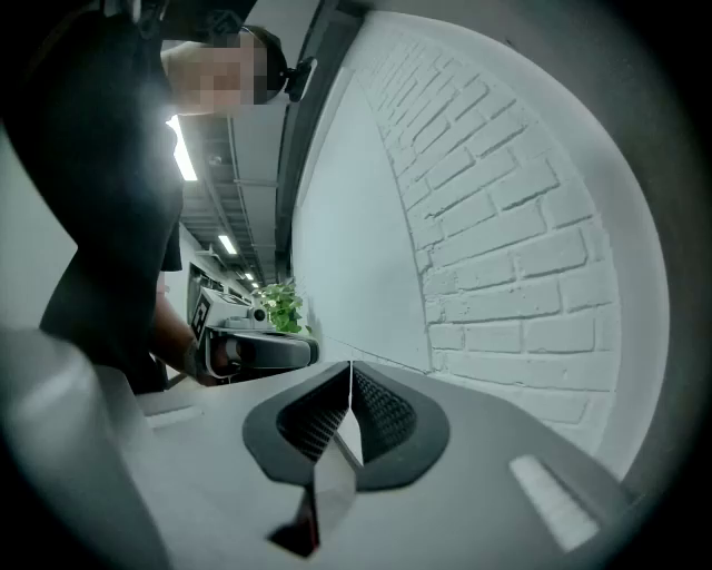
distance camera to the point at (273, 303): 145.8 centimeters
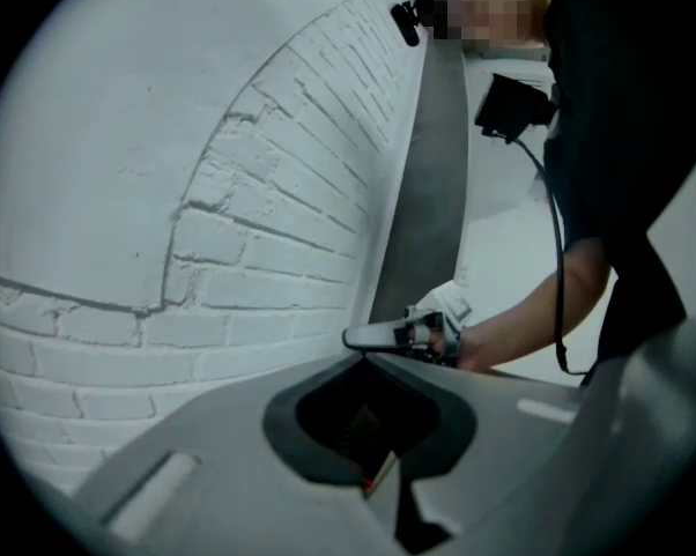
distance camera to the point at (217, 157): 16.5 centimeters
